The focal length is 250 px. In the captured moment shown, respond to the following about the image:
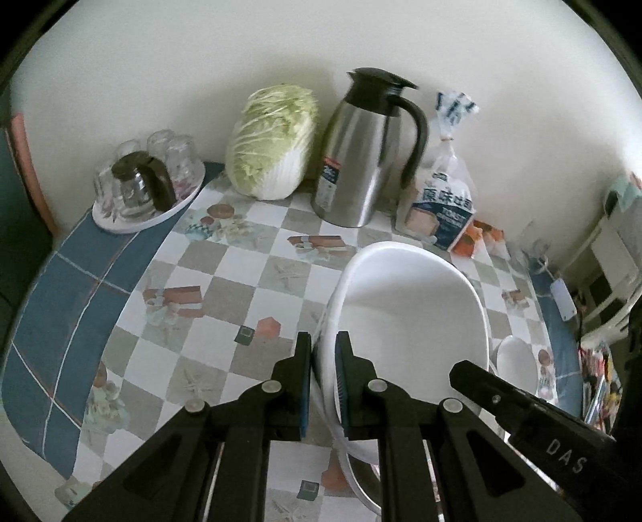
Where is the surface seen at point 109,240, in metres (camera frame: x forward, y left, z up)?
(0.328, 0.389, 0.066)

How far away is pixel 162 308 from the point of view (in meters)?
0.286

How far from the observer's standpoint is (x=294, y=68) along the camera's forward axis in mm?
330

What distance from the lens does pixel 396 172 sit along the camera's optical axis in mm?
475

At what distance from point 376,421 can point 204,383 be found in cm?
24.8

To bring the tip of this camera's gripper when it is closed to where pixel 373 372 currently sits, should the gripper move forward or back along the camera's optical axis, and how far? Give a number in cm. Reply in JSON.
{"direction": "back", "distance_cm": 4.4}

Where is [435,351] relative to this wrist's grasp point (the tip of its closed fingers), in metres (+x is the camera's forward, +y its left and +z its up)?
(0.019, -0.079, -0.017)

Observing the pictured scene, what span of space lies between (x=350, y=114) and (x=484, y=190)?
1.213 ft

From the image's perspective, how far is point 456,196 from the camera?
36.0 centimetres

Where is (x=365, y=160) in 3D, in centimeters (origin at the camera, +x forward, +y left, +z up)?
(34.8, -7.0, 17.8)

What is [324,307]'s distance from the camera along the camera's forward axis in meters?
0.335

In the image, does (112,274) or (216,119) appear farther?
(216,119)

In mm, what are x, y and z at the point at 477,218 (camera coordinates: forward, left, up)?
(512, -392, 143)

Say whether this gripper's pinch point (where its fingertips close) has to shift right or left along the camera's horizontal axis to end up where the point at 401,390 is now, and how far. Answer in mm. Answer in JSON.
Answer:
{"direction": "right", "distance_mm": 28}

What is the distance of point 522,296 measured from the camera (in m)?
0.428

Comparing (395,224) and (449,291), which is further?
(395,224)

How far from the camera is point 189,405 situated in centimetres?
6.4

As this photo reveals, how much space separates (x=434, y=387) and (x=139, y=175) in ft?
1.619

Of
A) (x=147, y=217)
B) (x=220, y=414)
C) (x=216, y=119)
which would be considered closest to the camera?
(x=220, y=414)

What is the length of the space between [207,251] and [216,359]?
171 mm

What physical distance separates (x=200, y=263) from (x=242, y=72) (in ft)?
1.233

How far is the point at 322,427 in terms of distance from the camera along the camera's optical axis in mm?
241

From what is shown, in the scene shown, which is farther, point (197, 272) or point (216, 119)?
point (216, 119)

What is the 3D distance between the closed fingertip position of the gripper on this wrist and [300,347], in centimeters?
3.0

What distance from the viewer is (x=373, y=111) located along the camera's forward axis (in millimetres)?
289

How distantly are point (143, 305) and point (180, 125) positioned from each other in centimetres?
42.7

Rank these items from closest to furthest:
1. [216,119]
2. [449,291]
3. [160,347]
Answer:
[449,291] → [160,347] → [216,119]
